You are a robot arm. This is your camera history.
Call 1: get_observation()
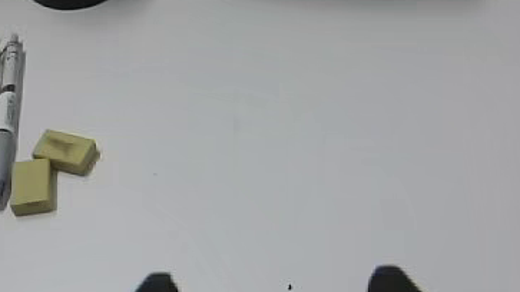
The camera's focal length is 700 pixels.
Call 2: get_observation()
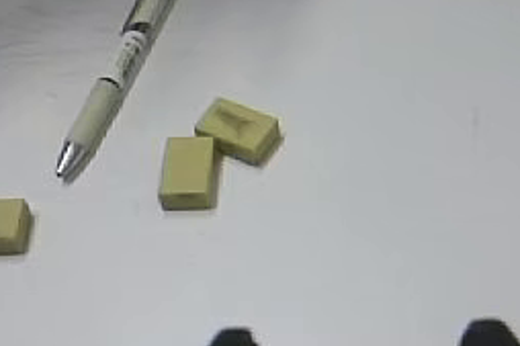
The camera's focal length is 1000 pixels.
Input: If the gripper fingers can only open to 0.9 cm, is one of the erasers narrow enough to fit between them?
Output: Nope
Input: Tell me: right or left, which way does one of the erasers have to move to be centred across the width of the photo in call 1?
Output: Right
